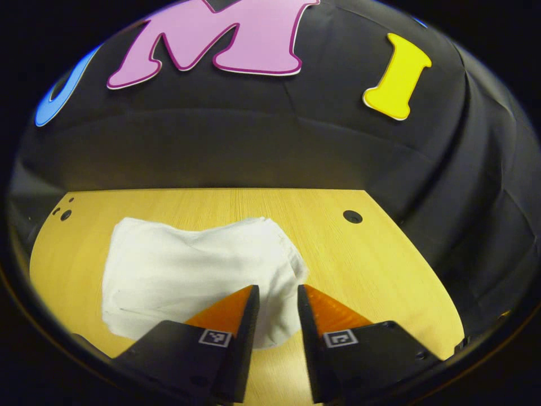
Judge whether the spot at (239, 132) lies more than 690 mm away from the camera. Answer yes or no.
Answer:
no
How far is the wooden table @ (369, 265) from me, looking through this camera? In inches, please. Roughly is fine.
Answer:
approximately 13 in
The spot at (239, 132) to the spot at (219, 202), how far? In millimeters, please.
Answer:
approximately 194 mm
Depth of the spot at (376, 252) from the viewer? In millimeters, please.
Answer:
approximately 360 mm
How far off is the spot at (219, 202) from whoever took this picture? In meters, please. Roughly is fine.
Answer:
approximately 0.43 m
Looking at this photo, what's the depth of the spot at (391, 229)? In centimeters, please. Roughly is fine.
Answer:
approximately 43 cm
